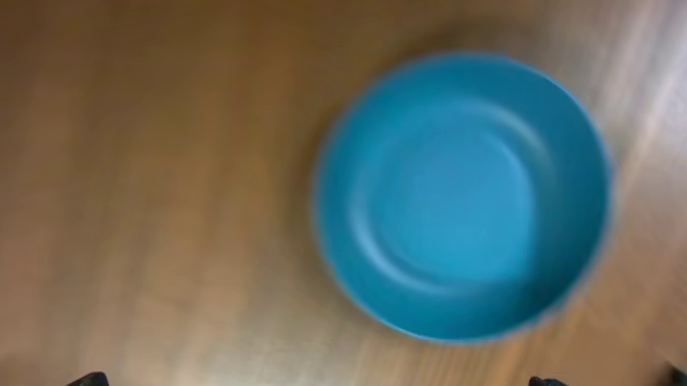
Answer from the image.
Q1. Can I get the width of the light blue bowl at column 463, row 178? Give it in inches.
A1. Something like 8.1 inches.

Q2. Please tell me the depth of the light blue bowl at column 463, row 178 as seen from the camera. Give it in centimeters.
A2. Roughly 33.4 centimeters.

